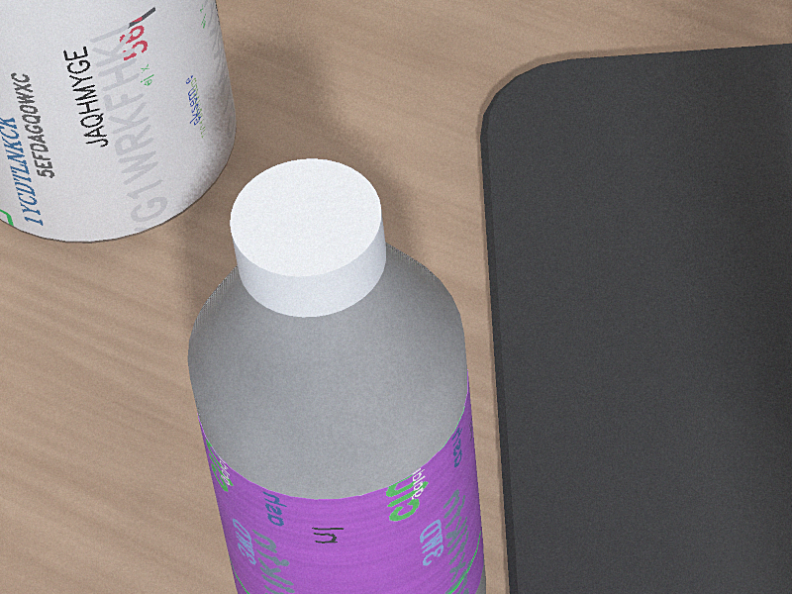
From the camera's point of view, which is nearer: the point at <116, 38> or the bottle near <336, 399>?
The bottle near <336, 399>, I think.
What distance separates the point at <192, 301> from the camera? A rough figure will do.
0.72 meters.
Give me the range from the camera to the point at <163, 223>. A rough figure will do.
Close to 0.73 meters.
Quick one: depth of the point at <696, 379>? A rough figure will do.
About 0.68 meters from the camera.
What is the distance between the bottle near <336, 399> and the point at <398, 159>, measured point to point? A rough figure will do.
That's roughly 0.19 meters.
